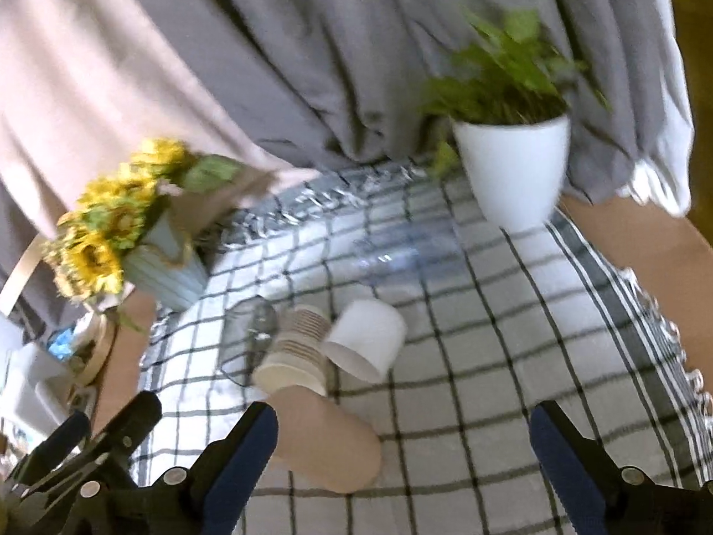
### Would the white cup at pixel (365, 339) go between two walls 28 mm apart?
No

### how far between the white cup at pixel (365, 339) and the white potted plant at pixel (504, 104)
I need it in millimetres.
294

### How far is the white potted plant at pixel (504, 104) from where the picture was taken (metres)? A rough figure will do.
0.32

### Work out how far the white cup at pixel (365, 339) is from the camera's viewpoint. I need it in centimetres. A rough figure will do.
30

